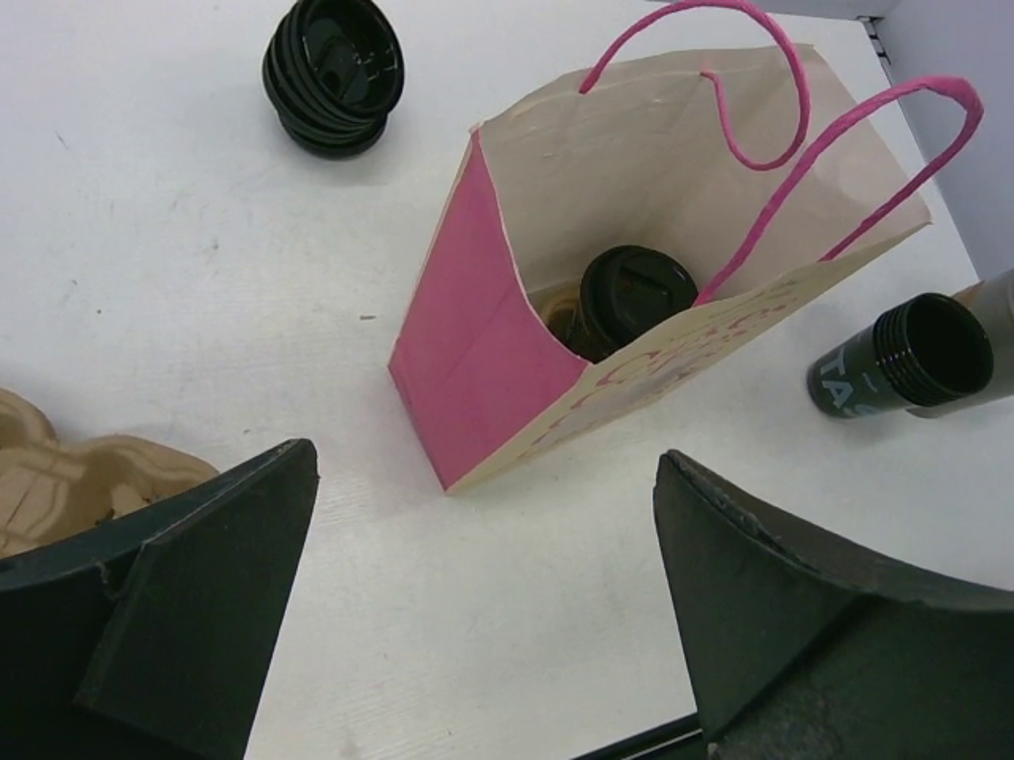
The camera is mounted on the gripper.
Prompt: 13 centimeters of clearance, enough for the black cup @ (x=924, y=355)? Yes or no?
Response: Yes.

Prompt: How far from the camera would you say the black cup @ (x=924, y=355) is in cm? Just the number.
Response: 53.0

